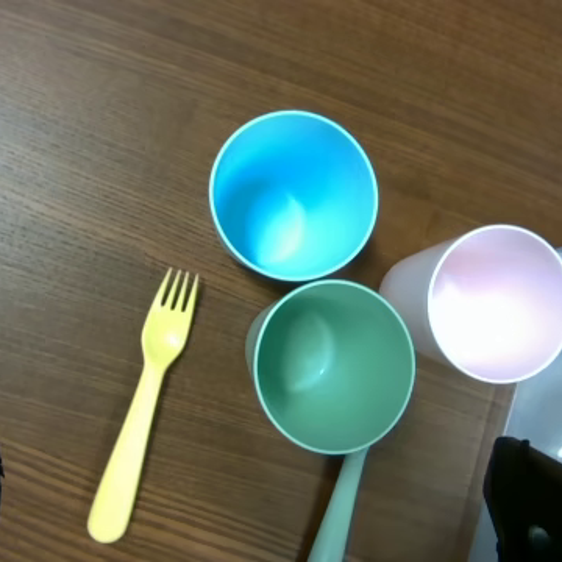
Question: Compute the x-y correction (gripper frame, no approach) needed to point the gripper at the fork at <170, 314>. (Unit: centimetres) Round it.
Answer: left 4 centimetres; down 8 centimetres

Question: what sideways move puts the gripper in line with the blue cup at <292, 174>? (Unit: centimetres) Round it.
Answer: right 3 centimetres

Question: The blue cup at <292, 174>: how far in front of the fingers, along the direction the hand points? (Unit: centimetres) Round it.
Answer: 21 centimetres

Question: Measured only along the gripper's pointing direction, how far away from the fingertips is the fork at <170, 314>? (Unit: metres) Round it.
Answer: 0.19 metres

